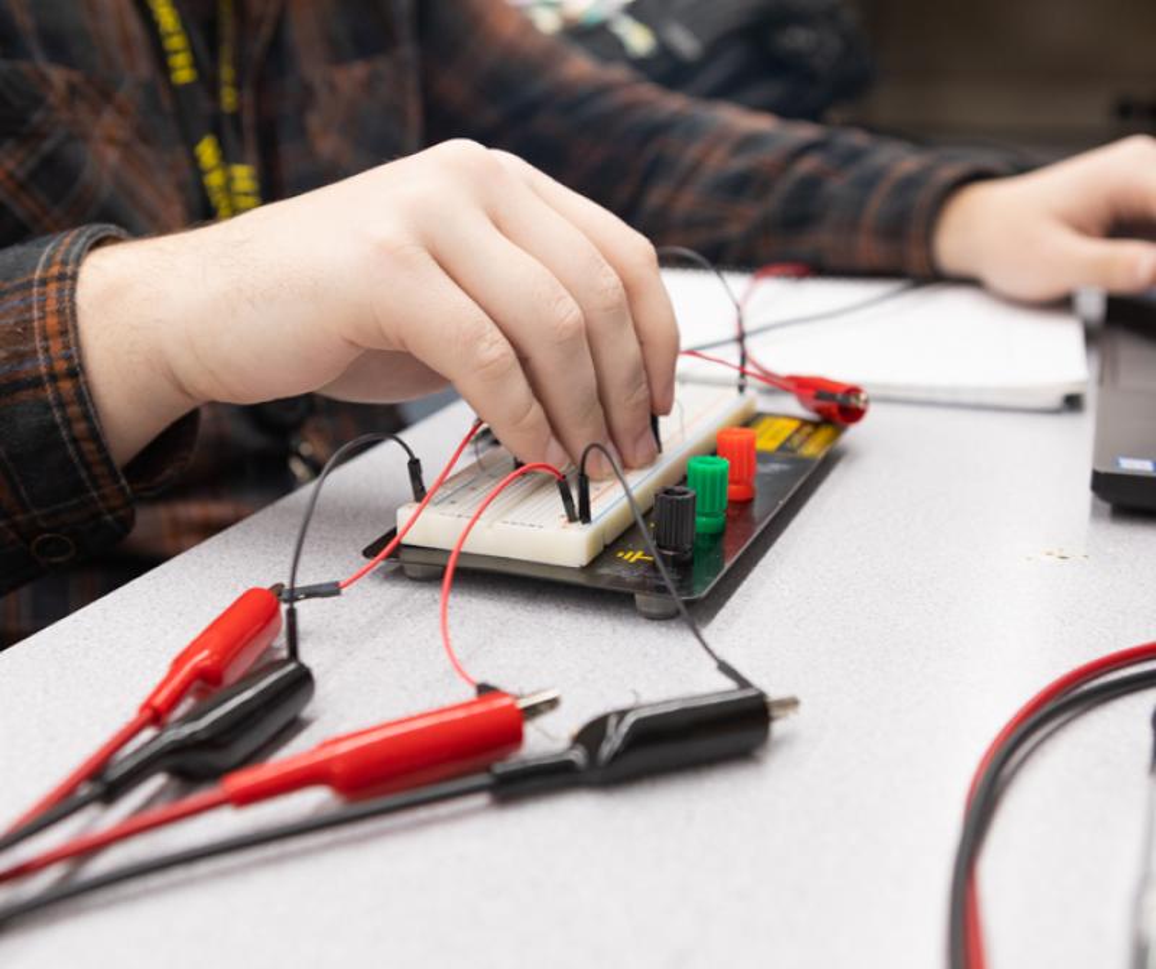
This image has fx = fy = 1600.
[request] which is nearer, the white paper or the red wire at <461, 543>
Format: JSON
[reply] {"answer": "red wire"}
